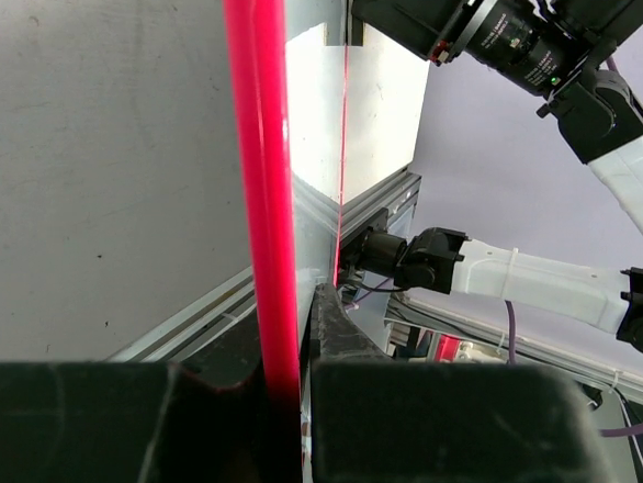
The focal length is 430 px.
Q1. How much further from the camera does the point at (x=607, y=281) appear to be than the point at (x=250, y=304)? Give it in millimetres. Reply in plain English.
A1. The point at (x=607, y=281) is 95mm farther back.

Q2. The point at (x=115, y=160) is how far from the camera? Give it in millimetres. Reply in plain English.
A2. 230mm, roughly.

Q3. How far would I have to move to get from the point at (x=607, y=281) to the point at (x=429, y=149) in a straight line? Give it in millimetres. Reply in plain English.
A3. roughly 427mm

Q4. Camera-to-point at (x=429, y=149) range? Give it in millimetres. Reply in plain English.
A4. About 841mm from the camera.

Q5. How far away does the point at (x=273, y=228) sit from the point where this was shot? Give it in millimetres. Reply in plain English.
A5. Approximately 62mm.

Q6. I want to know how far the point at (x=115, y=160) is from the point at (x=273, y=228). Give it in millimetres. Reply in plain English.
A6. 202mm or so.

